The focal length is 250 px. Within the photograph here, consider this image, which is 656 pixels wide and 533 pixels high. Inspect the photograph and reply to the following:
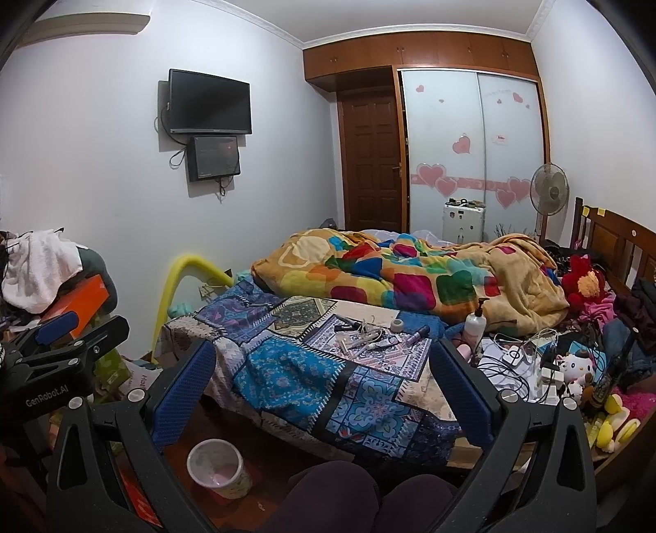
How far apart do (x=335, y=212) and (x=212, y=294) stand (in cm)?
220.4

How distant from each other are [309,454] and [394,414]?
523 millimetres

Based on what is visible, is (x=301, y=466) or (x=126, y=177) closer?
(x=301, y=466)

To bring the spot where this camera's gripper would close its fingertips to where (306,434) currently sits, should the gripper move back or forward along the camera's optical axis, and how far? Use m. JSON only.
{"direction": "forward", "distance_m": 0.402}

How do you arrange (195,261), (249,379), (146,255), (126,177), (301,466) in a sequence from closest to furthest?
(249,379)
(301,466)
(126,177)
(146,255)
(195,261)

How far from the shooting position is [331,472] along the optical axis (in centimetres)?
31.1

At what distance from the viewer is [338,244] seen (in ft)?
4.232

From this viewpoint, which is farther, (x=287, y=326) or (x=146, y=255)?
(x=146, y=255)

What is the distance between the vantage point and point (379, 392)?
0.518m

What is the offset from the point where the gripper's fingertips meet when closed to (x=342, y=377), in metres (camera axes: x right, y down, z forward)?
(0.052, 0.218, 0.438)

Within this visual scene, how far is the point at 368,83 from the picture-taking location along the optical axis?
2406mm

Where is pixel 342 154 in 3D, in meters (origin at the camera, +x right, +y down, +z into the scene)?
(0.299, -1.540, 3.090)

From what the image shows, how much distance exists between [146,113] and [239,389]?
1.480 m

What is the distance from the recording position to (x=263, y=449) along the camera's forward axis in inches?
31.36

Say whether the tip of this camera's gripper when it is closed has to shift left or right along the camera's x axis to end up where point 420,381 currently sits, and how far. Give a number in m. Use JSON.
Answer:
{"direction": "right", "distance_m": 0.230}

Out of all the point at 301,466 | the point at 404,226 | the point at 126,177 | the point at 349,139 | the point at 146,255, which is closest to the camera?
the point at 301,466

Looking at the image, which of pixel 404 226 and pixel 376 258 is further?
pixel 404 226

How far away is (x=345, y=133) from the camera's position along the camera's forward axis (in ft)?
9.711

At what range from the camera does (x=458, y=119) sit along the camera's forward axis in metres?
1.840

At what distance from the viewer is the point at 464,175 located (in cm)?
202.8

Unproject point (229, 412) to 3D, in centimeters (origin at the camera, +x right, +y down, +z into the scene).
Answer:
(-41.5, 64.5, 97.3)

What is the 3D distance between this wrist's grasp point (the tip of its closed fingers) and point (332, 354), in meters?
0.550

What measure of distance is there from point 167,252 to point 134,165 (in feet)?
1.838

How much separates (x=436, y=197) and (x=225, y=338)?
89.72 inches

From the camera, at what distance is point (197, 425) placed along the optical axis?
880mm

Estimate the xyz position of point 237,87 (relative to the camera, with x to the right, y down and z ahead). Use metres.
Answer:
(-0.607, -1.342, 1.417)

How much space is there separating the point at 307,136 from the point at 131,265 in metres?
2.216
